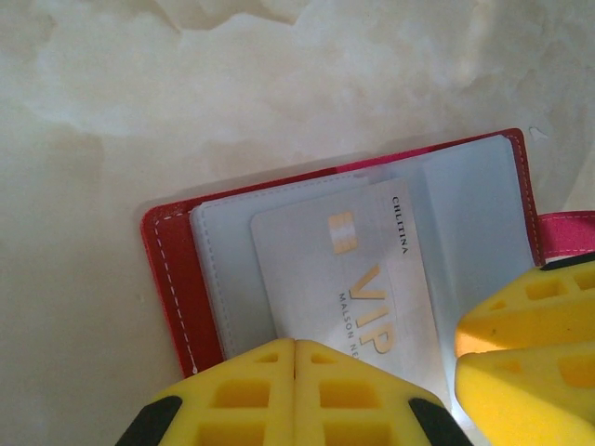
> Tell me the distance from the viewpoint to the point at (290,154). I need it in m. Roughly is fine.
around 0.11m
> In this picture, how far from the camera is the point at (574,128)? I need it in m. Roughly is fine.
around 0.19m
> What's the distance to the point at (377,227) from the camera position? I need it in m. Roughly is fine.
around 0.11m
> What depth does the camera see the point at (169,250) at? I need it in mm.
around 87mm
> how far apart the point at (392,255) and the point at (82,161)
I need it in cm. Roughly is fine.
around 9cm
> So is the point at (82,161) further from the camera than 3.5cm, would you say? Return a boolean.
true
